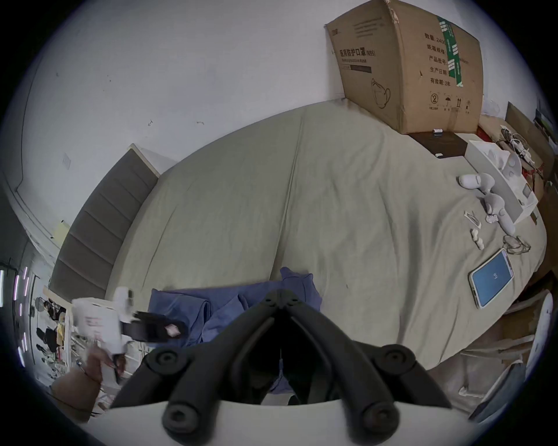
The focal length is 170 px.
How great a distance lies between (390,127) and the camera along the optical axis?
47.0cm

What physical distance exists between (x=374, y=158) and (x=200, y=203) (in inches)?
22.65

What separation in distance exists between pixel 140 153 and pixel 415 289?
5.552 feet

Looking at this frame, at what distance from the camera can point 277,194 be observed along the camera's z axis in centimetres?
42.4

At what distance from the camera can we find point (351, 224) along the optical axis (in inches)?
12.02

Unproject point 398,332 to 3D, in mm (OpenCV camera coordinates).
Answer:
(180, 166, 169)

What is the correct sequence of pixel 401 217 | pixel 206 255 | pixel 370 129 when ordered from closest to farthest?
pixel 401 217, pixel 206 255, pixel 370 129

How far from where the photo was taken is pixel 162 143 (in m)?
0.952

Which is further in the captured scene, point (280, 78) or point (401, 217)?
point (280, 78)

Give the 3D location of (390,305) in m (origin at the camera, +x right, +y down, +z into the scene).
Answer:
(0.174, 0.128, 0.199)

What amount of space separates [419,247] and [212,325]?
405mm

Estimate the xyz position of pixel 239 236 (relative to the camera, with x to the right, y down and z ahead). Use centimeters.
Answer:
(-9.4, 3.1, 38.6)

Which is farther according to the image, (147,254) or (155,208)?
(155,208)

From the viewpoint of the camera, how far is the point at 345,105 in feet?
2.246

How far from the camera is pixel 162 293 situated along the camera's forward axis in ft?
1.134

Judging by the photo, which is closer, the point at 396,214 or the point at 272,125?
the point at 396,214

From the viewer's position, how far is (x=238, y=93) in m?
0.775

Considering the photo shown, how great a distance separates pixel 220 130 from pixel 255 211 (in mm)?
872

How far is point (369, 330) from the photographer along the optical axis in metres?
0.190

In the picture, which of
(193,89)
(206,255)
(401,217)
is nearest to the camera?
(401,217)

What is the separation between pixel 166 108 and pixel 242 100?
534 millimetres

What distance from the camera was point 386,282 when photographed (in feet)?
0.727

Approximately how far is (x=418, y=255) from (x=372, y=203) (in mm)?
143
